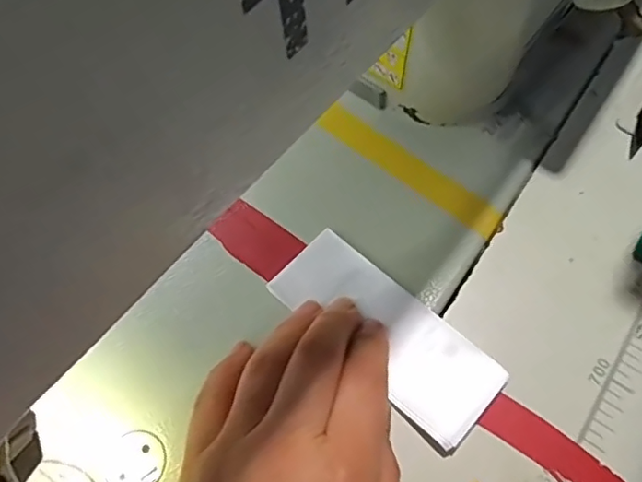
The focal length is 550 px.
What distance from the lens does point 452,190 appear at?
27.9 cm

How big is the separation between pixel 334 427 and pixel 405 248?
107 millimetres

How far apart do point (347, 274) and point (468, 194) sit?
7.6 centimetres

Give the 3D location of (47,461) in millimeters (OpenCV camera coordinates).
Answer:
(-112, 90, 233)

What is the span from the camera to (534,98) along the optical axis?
30.0 cm

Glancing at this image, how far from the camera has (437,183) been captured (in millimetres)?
282

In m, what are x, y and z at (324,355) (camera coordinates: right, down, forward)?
(0.002, 0.044, 0.210)

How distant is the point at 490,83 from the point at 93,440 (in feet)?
0.813

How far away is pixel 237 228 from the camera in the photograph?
0.276 m

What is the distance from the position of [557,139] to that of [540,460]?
164mm

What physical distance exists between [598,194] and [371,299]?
13.1 cm

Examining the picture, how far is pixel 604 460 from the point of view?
0.226 m

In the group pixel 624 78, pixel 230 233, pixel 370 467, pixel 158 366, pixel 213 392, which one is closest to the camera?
pixel 370 467

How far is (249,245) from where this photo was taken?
272mm

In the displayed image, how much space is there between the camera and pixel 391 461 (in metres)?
0.220

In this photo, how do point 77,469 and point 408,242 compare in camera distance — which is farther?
point 408,242

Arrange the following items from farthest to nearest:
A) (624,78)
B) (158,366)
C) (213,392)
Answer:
(624,78) > (158,366) > (213,392)

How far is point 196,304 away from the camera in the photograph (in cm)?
26.1

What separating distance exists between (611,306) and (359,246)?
12.3cm

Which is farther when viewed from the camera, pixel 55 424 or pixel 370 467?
pixel 55 424

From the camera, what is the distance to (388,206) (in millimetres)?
281

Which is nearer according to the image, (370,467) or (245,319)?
(370,467)

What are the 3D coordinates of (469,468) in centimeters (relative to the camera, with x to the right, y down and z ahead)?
(6.2, 9.5, 22.7)
